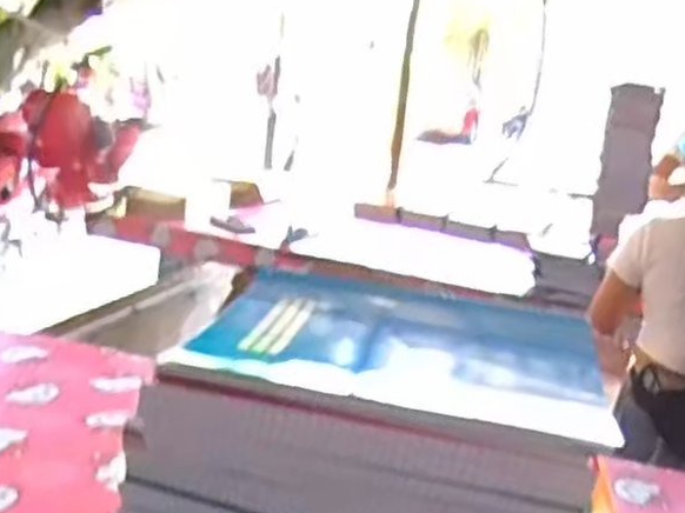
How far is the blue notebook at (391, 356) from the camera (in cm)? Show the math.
Endpoints: (165, 358), (620, 443)
Real span ≈ 28.6 cm
Apparent span = √((620 − 165)² + (443 − 358)²) = 463 px
Focal length ≈ 870 px
Depth = focal length × real span / apparent span = 870 × 28.6 / 463 = 53.7 cm
